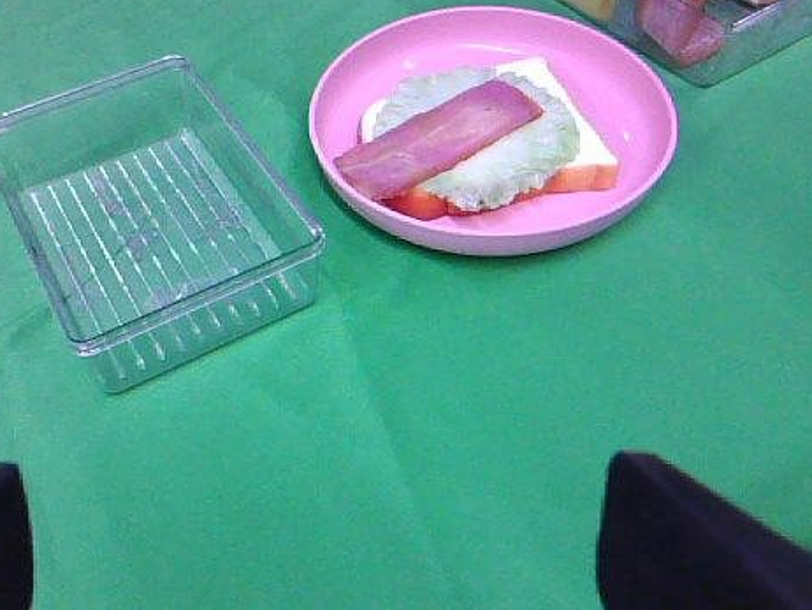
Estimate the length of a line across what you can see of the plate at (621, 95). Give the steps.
True span ≈ 20.8 cm
Opposite edges: (310, 130), (677, 130)
Span in pixels = 677 − 310 = 367 px
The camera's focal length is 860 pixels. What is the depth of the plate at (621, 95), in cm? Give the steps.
Distance from the camera = focal length × true span ÷ span in pixels = 860 × 20.8 ÷ 367 = 48.7 cm
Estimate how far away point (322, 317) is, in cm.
45.8
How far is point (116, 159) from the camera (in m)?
0.553
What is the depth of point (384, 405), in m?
0.421
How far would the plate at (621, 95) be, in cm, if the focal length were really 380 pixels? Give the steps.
Distance from the camera = focal length × true span ÷ span in pixels = 380 × 20.8 ÷ 367 = 21.5 cm
